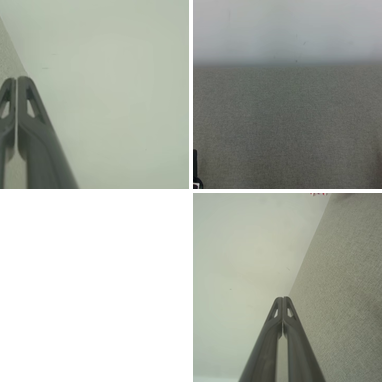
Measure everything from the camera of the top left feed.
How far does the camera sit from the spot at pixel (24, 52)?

About 62.5 centimetres

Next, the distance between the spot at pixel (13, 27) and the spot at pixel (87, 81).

About 24.5 centimetres

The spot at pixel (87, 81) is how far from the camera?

About 70.5 centimetres

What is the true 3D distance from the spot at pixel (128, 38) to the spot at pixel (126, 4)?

About 8.4 centimetres

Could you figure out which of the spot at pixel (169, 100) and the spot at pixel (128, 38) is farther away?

The spot at pixel (169, 100)

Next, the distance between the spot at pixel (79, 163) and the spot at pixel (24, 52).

About 42.6 centimetres

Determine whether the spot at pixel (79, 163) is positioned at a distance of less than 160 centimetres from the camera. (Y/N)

Y

